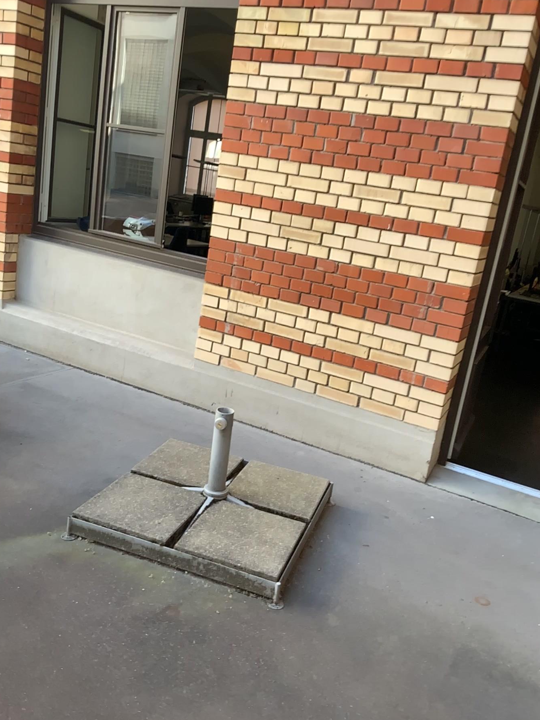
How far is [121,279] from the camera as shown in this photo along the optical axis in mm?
4400

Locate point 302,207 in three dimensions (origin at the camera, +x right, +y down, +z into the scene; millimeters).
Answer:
(179, -843, 3555)

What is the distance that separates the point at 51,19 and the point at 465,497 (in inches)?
163

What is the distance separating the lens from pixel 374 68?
3.24m

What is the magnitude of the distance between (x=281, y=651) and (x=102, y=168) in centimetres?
359

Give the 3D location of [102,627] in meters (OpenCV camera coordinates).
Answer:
(-0.53, 0.84, 2.05)

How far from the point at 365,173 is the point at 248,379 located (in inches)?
53.7

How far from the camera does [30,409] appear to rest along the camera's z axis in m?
3.66

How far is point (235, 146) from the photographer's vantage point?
12.1ft

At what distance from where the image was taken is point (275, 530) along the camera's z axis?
101 inches

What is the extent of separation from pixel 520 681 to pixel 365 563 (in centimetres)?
71

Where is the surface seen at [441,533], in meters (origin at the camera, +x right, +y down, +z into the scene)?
(0.79, 0.79, 2.95)

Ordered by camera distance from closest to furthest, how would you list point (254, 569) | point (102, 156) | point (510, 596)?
point (254, 569) < point (510, 596) < point (102, 156)

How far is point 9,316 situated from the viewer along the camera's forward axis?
4.61 metres

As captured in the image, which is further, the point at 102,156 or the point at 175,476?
the point at 102,156

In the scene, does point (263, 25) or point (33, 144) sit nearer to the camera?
point (263, 25)

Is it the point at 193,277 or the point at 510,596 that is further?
the point at 193,277

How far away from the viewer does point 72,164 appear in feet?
15.9

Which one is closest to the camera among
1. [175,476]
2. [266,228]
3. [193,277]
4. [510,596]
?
[510,596]

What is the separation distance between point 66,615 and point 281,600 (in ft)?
2.40

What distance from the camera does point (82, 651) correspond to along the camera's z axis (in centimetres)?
193

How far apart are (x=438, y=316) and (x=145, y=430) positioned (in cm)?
169

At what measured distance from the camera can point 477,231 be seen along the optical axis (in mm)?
3151
